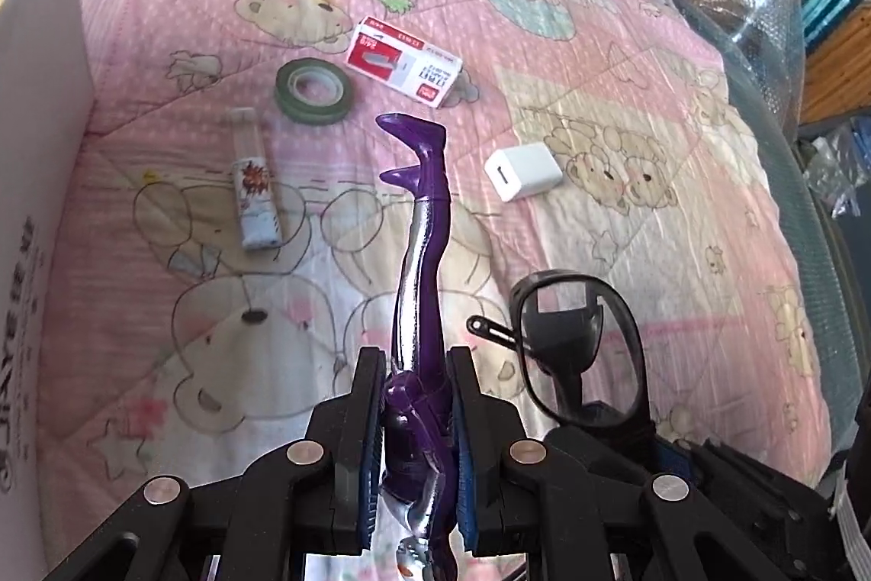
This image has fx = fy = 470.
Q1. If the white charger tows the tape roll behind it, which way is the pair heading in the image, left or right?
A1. right

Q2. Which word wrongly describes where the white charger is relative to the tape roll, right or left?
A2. left

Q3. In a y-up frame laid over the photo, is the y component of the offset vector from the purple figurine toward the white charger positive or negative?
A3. positive

